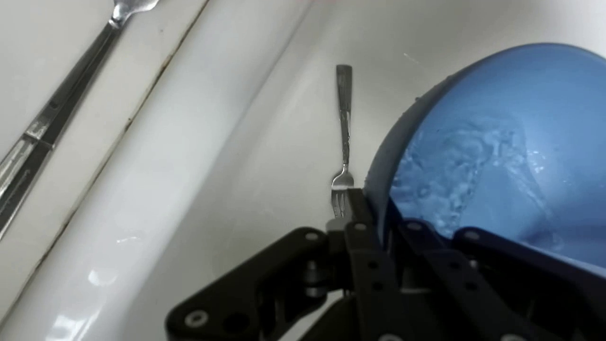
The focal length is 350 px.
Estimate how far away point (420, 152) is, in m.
0.18
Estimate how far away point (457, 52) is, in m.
0.42
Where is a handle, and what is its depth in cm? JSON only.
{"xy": [343, 69], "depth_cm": 39.2}
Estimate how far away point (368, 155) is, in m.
0.41
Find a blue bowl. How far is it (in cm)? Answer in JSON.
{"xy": [491, 157], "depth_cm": 18.9}
